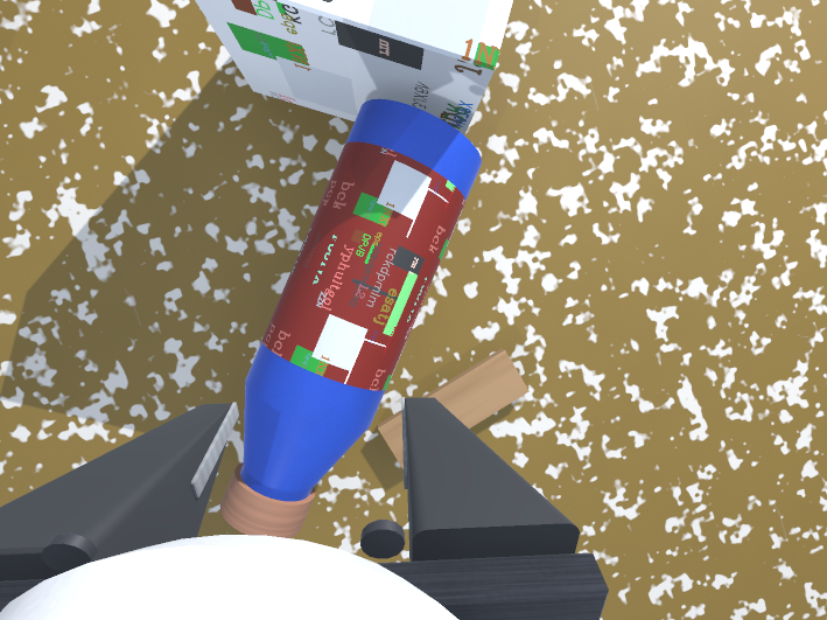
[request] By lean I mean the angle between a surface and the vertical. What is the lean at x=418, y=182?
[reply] 76 deg
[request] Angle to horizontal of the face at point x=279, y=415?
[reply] 23 deg
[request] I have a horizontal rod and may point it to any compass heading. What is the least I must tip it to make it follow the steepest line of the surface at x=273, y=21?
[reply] 90 deg
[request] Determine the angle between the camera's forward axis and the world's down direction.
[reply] 4 deg
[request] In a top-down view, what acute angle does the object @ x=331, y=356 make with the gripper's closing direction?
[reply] 66 deg
